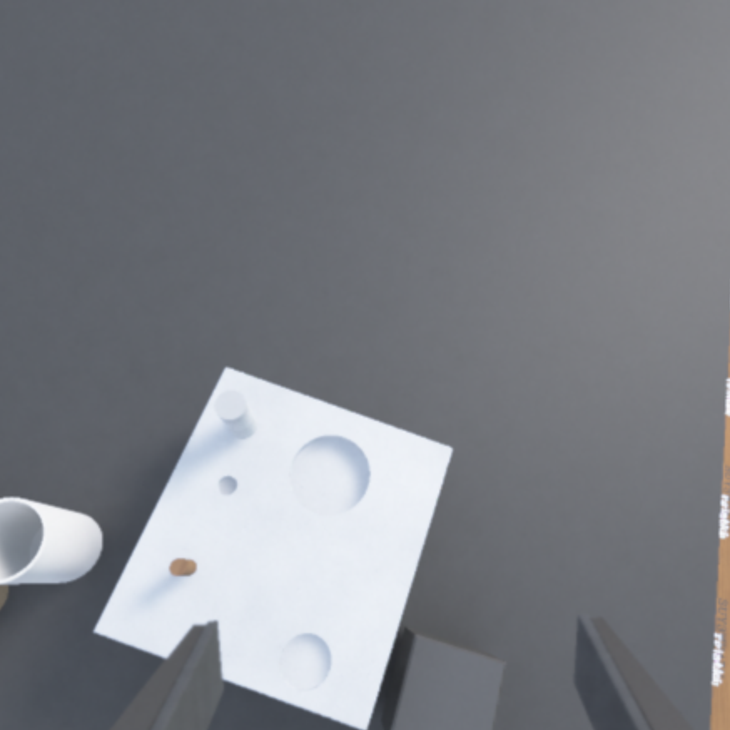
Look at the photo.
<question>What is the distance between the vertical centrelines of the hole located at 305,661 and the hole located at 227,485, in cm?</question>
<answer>Roughly 9 centimeters</answer>
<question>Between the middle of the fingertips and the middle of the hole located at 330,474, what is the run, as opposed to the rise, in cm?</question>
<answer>Roughly 6 centimeters</answer>
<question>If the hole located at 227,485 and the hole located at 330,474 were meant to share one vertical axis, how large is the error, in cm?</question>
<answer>Roughly 5 centimeters</answer>
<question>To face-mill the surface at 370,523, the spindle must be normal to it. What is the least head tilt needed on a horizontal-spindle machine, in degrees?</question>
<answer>Roughly 90 degrees</answer>
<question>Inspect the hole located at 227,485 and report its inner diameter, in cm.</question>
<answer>Roughly 1 centimeter</answer>
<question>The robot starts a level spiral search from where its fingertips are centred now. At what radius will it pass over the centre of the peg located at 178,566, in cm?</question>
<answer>Roughly 8 centimeters</answer>
